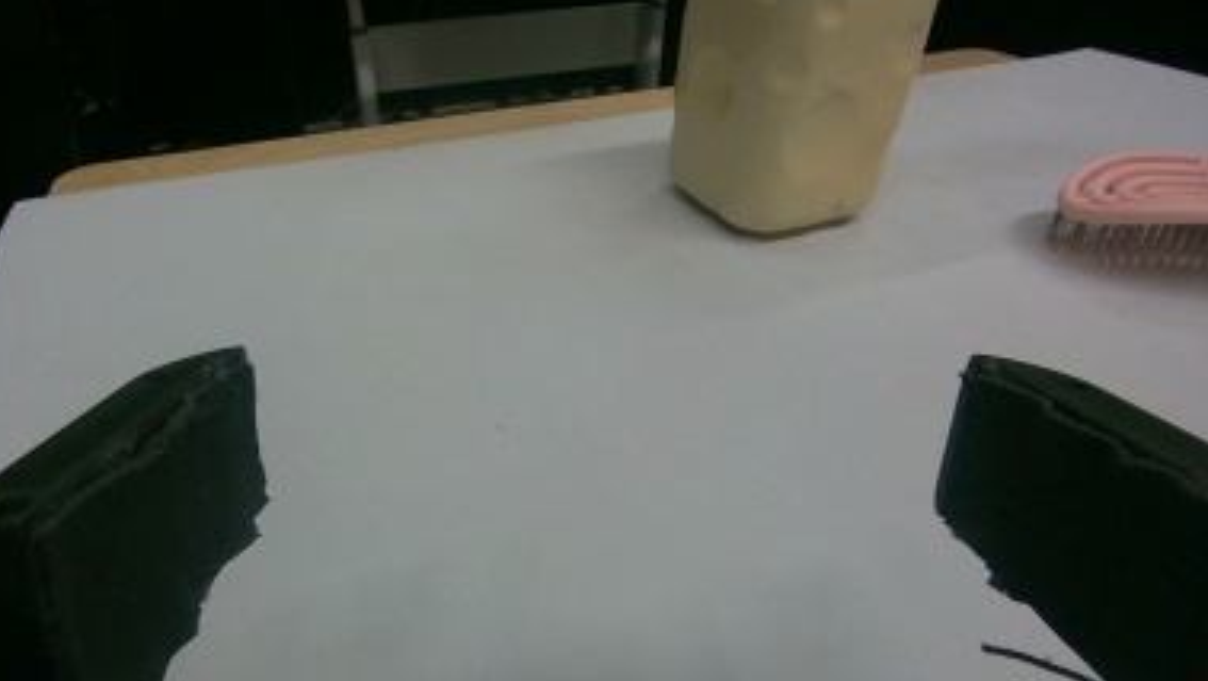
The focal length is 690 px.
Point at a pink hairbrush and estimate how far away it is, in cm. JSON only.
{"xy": [1132, 215], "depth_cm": 28.3}
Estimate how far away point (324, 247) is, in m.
0.311
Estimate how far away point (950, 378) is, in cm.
24.3
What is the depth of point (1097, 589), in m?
0.069
